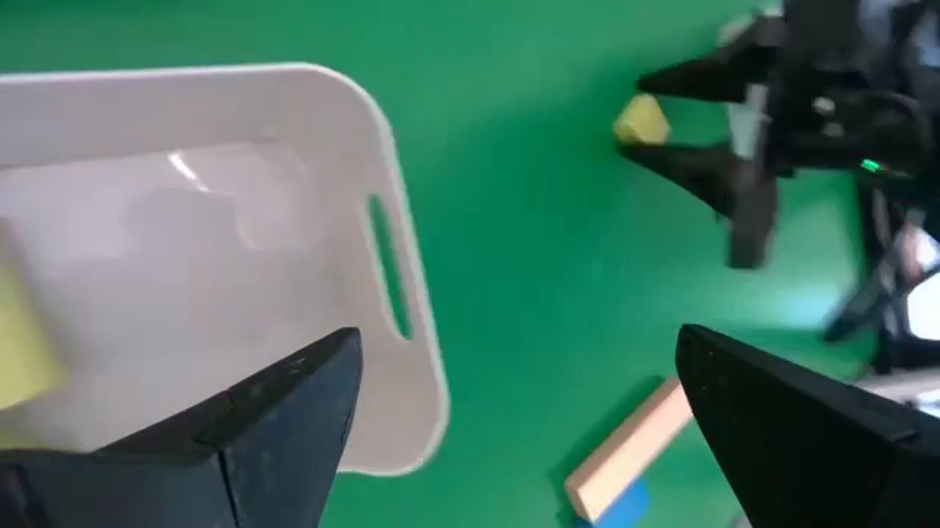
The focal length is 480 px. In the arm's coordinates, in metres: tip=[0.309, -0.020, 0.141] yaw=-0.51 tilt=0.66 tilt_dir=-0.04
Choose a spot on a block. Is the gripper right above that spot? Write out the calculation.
Block: pixel (638, 440)
Going straight down, the gripper lands at: (325, 292)
Error right in the image ~ 0.209 m
Error up in the image ~ -0.117 m
Image right, in the arm's axes = (cos(yaw), sin(yaw)) = (cos(-0.51), sin(-0.51)) = (0.873, -0.488)
Image up, in the arm's axes = (-sin(yaw), cos(yaw)) = (0.488, 0.873)
Move = error right * image right + error up * image up = 0.209 * (0.873, -0.488) + (-0.117) * (0.488, 0.873) = (0.125, -0.204) m
New position = tip + move = (0.309, -0.020) + (0.125, -0.204) = (0.434, -0.224) m
Length of the move = sqrt(0.125**2 + (-0.204)**2) = 0.239 m
Lined up (within 0.02 m)? 0.239 >= 0.02, so no
